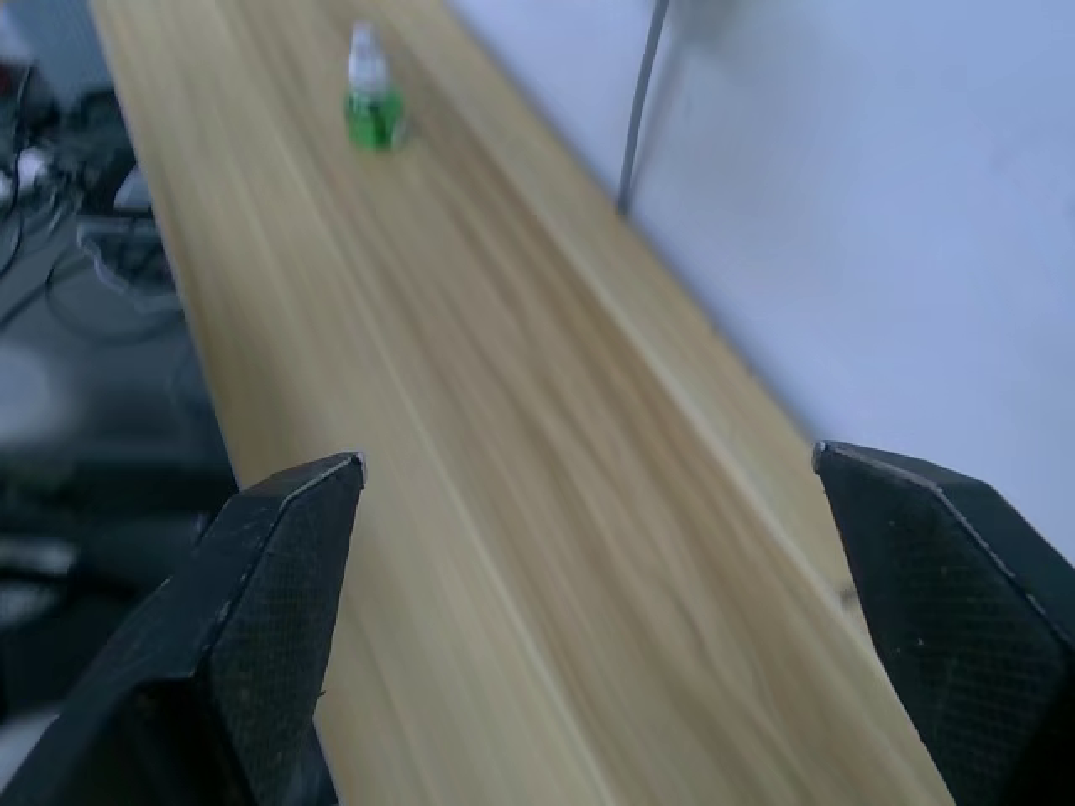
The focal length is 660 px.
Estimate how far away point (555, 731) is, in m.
0.309
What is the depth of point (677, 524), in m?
0.373
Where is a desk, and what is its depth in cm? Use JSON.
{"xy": [555, 554], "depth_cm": 35.9}
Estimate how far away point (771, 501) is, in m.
0.384
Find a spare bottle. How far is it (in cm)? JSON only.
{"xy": [372, 103], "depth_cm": 50.5}
